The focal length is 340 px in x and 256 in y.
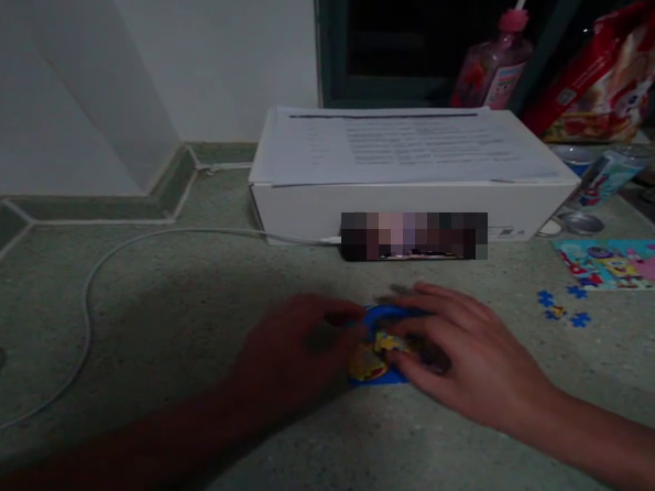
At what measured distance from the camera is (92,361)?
0.33m

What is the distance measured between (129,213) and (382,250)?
32.5 cm

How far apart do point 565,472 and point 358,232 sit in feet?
1.07

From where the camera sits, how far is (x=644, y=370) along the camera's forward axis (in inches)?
11.67

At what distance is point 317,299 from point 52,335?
0.908 feet

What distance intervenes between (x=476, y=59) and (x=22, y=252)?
679mm

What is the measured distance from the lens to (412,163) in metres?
0.37

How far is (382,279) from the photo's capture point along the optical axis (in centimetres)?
39.1

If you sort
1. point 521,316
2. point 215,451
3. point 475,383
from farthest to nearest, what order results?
1. point 521,316
2. point 215,451
3. point 475,383

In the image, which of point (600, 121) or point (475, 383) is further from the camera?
point (600, 121)

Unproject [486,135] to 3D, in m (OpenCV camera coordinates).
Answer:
(0.199, -0.180, 0.413)

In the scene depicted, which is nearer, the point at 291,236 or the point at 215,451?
the point at 215,451

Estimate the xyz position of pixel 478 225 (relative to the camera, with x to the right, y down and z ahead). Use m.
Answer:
(0.175, -0.030, 0.377)

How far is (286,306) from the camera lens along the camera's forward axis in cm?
28.5

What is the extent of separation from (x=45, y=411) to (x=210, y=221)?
30.2 centimetres

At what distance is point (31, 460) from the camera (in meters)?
0.27

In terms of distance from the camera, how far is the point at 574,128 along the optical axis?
509 mm

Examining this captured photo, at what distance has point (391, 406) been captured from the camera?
0.925 feet

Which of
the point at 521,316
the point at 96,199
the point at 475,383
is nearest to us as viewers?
the point at 475,383

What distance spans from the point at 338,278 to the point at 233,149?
35.2cm

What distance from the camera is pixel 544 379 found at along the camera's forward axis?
248 mm

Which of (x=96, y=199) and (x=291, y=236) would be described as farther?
(x=96, y=199)

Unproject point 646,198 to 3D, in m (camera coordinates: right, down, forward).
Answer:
(0.501, -0.097, 0.494)
